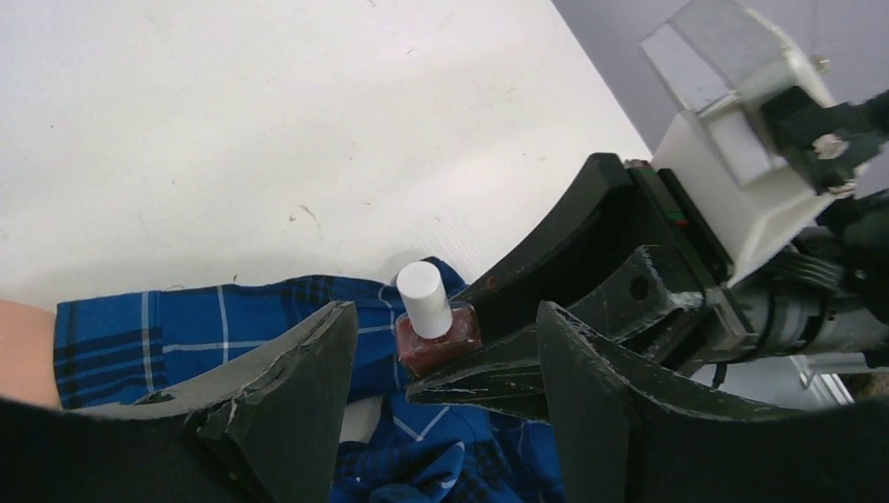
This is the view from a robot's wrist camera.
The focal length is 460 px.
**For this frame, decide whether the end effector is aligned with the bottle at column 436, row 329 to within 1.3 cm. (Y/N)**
N

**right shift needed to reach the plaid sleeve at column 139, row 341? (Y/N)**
N

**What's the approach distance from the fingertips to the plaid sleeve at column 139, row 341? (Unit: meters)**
0.052 m

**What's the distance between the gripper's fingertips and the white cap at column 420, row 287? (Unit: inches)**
0.6 in

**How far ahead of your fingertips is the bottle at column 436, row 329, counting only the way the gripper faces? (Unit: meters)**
0.009 m

